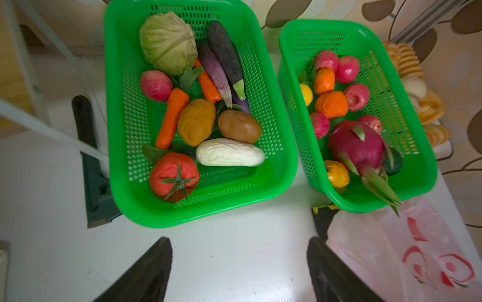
Measuring distance in pixels from the image's bottom edge, which of the orange pepper seen at 332,104 or the cabbage is farther?
the cabbage

If my eyes are on the carrot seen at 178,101 and I'm where the camera is, should I glance left or right to spot the orange pepper seen at 332,104?
right

To pass between the cabbage and the orange pepper seen at 332,104 without going around either, which side of the cabbage should the fingers skim past, right or left?
right

For a loop over y counting down from height-1 in top-left-origin pixel coordinates, which is reached first, the brown potato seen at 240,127 or the cabbage?
the brown potato

